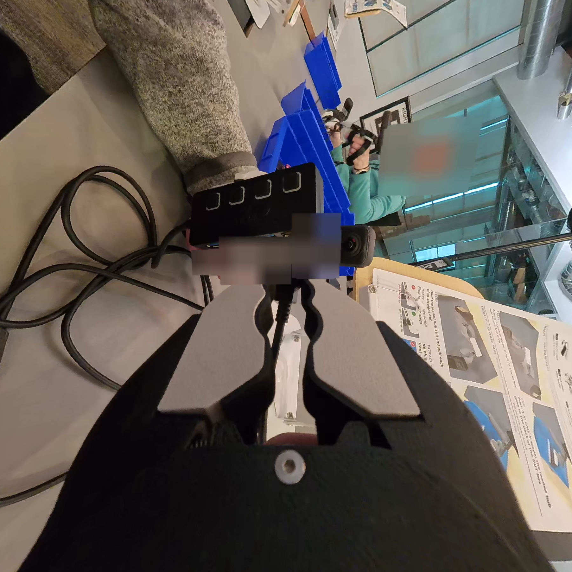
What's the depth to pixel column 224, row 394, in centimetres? 6.7cm
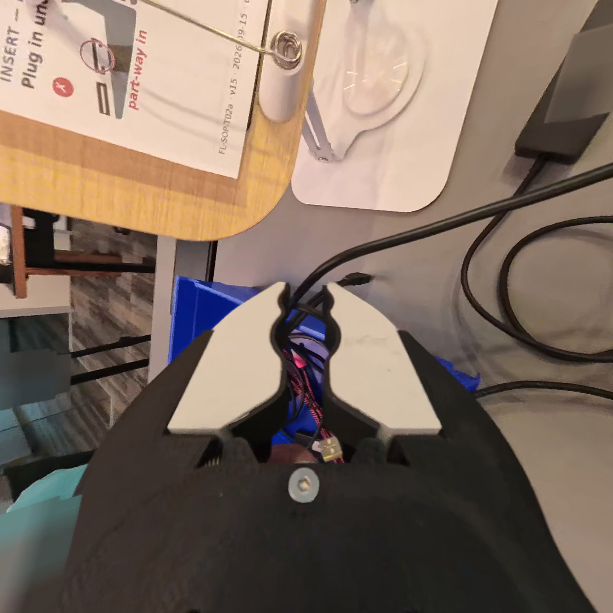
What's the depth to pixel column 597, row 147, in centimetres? 17.2cm
